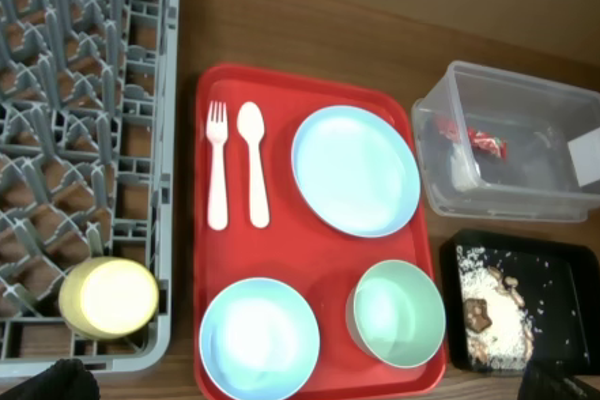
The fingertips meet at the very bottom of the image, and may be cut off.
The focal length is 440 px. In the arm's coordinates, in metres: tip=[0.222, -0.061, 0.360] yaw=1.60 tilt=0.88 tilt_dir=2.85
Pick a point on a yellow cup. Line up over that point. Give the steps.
Yellow cup: pixel (110, 295)
Going straight down, the gripper lands at: (167, 390)
Error right in the image ~ -0.057 m
Error up in the image ~ 0.066 m
Image right, in the arm's axes = (cos(yaw), sin(yaw)) = (cos(1.60), sin(1.60)) = (-0.029, 1.000)
Image up, in the arm's axes = (-sin(yaw), cos(yaw)) = (-1.000, -0.029)
Move = error right * image right + error up * image up = -0.057 * (-0.029, 1.000) + 0.066 * (-1.000, -0.029) = (-0.064, -0.059) m
Target = tip + move = (0.222, -0.061) + (-0.064, -0.059) = (0.158, -0.120) m
Length of the move = sqrt((-0.064)**2 + (-0.059)**2) = 0.087 m
Already lined up (within 0.02 m)? 0.087 >= 0.02, so no
